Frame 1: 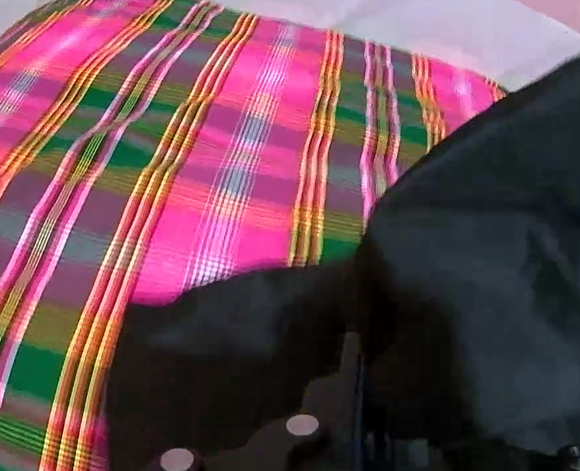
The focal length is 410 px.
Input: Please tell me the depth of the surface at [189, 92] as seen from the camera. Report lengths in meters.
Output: 0.393 m
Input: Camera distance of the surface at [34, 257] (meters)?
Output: 0.248 m
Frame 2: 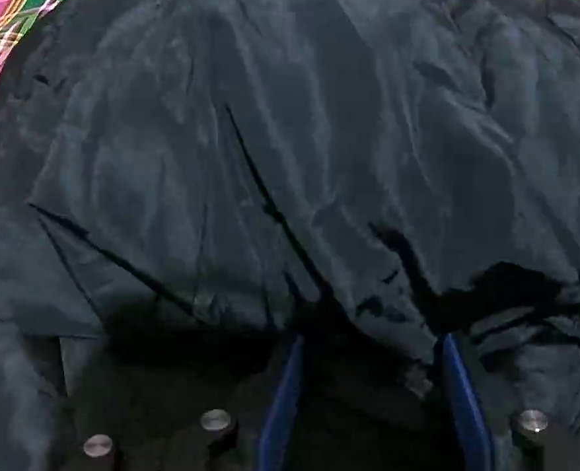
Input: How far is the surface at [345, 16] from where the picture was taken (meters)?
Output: 0.109 m
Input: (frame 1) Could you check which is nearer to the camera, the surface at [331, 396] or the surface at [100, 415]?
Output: The surface at [331, 396]
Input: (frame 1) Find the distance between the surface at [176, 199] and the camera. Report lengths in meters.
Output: 0.312 m
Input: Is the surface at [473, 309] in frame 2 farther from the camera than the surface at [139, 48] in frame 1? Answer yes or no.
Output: No
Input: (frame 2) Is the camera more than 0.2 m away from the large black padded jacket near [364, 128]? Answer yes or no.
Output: No
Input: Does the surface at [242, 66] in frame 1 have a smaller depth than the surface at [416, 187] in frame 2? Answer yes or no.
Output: No
